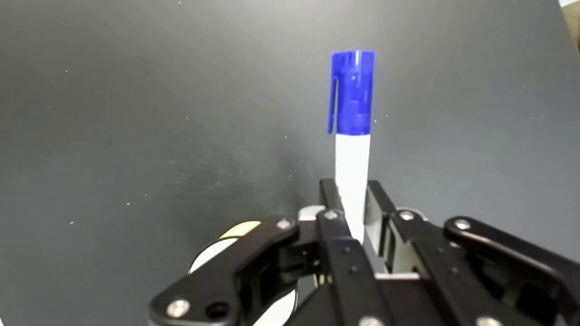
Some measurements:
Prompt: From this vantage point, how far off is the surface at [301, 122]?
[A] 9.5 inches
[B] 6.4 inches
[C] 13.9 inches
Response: [C]

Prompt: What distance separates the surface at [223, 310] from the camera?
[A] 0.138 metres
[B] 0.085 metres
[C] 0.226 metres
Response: [B]

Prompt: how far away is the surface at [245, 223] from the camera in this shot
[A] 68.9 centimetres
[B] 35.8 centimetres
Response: [B]

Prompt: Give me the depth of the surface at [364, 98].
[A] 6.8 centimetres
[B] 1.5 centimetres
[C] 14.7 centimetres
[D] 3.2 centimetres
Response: [C]

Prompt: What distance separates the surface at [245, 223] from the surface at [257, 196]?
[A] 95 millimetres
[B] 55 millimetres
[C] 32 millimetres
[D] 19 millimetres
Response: [C]

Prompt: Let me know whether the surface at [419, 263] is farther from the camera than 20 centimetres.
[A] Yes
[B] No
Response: [B]

